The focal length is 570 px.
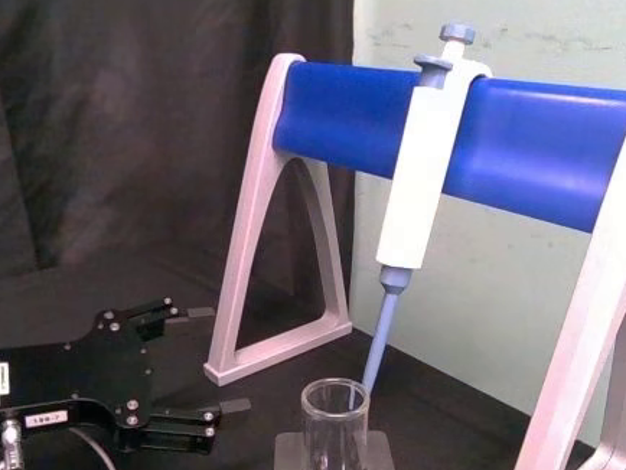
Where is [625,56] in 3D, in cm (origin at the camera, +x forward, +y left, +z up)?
(62.3, -32.8, 18.7)

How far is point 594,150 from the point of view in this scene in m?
0.285

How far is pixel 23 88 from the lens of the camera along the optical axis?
630 millimetres

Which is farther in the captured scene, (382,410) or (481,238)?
(481,238)

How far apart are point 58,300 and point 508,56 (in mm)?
605

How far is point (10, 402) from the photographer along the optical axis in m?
0.281

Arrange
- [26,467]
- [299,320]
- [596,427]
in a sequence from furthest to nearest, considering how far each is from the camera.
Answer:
[596,427], [299,320], [26,467]

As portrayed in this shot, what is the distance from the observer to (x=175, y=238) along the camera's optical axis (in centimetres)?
80.7

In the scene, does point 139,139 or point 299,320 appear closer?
point 299,320

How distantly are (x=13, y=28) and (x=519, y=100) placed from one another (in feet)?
1.774

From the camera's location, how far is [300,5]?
804 mm

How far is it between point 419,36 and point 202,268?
1.403ft

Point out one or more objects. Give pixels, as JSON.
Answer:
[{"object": "test tube", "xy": [335, 451]}]

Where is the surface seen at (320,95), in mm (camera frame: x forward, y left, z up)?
(418, -5, 100)

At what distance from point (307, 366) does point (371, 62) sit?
0.509 metres

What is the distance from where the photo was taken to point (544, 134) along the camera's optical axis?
302 millimetres

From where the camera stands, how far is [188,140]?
0.775 meters

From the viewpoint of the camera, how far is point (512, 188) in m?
0.314
